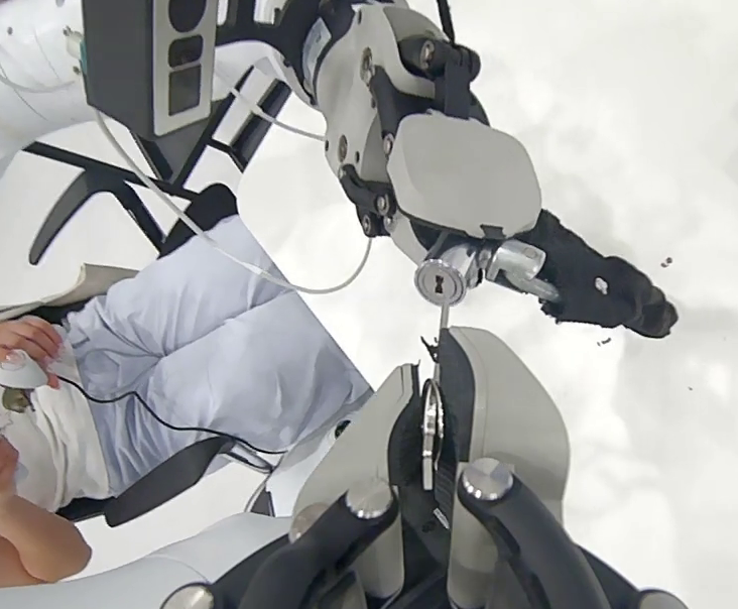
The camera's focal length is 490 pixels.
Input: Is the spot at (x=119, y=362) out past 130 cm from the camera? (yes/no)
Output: No.
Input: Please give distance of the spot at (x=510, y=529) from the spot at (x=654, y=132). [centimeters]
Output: 43.1 cm.
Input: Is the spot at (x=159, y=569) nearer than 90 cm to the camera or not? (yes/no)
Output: Yes.
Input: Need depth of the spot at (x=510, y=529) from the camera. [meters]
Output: 0.068 m.
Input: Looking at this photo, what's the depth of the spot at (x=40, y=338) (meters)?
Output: 0.812 m.
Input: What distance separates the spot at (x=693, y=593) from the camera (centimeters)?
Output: 33.1 cm.
